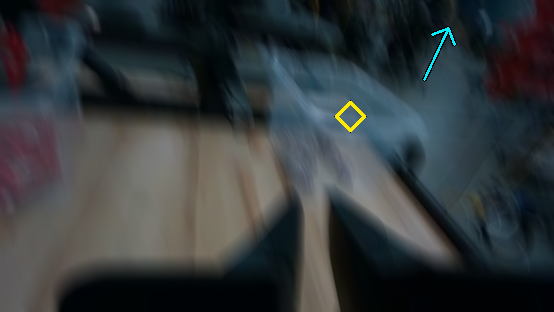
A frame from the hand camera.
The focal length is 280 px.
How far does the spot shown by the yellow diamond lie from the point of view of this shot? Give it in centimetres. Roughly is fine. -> The distance between the lens and the spot shown by the yellow diamond is 58 cm.
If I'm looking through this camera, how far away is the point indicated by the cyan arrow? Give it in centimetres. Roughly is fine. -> In camera coordinates, the point indicated by the cyan arrow has a depth of 470 cm.
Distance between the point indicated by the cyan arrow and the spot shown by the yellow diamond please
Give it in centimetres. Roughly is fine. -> The segment joining the point indicated by the cyan arrow and the spot shown by the yellow diamond has a length of 538 cm.
